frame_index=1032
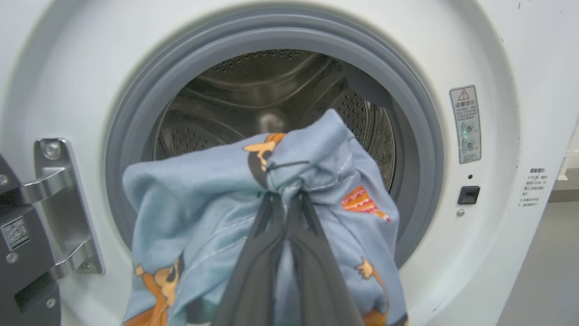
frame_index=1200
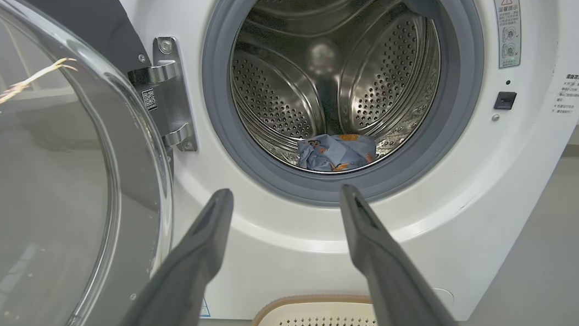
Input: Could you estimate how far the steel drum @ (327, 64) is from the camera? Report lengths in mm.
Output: 592
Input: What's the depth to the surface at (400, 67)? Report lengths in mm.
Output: 586
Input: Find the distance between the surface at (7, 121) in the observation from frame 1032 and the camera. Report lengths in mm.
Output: 191
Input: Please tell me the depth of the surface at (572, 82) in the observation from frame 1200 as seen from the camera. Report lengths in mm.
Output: 278
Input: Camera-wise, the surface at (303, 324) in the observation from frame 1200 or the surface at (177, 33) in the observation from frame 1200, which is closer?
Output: surface at (177, 33) in the observation from frame 1200
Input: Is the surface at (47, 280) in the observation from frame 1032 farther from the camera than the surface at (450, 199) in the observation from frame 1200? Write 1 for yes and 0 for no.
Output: 0
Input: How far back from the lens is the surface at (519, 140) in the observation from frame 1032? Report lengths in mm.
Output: 252
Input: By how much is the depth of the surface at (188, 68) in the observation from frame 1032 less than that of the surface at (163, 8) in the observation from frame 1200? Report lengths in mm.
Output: 59
